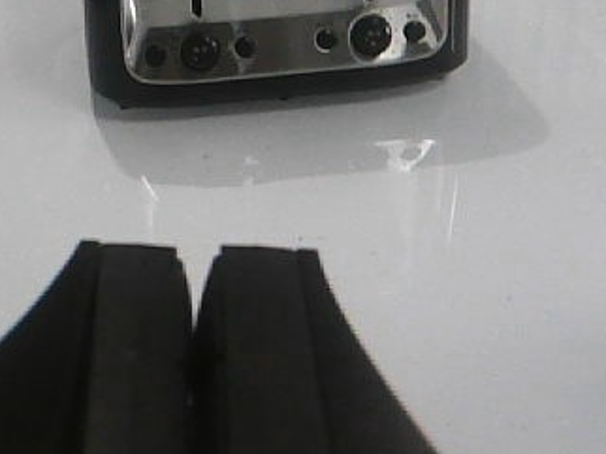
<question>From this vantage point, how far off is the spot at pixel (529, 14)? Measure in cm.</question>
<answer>Depth: 77.2 cm.</answer>
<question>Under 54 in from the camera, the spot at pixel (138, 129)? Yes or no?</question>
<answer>yes</answer>
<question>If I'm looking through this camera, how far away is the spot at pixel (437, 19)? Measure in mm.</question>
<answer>The depth is 622 mm.</answer>
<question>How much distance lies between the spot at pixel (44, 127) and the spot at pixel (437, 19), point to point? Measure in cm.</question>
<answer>Best guess: 27.7 cm.</answer>
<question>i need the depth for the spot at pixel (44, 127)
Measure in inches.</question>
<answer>Looks like 24.3 in.</answer>
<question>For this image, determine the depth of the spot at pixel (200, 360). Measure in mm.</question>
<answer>I'd say 99 mm.</answer>
